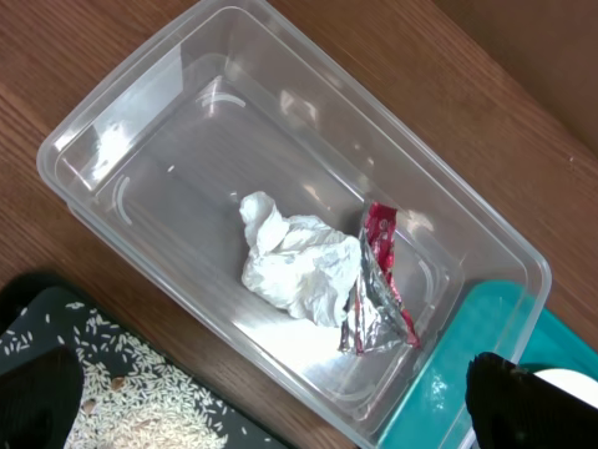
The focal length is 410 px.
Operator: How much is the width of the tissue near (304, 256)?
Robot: 9.1 centimeters
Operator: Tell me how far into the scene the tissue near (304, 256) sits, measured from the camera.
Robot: 31.6 centimeters
